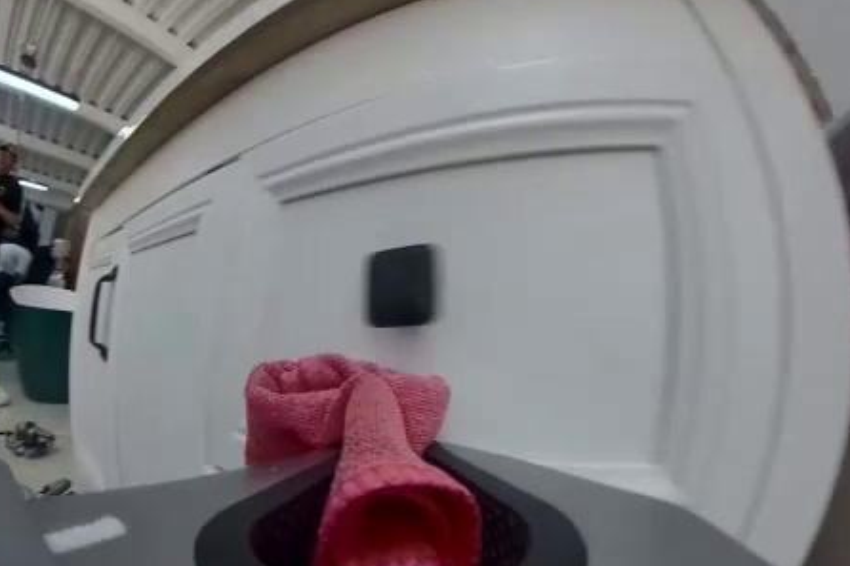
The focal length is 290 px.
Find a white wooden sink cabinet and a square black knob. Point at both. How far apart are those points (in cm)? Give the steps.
White wooden sink cabinet: at (616, 300), depth ≈ 9.5 cm
Square black knob: at (401, 284), depth ≈ 11.7 cm
Gap in the image plane ≈ 8.2 cm
Depth gap = 11.7 - 9.5 = 2.2 cm
Total distance = √(gap in the image plane² + depth gap²) = √(8.2² + 2.2²) = 8.5 cm
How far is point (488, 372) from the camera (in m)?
0.11
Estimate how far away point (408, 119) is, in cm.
13.4
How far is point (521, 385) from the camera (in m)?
0.11
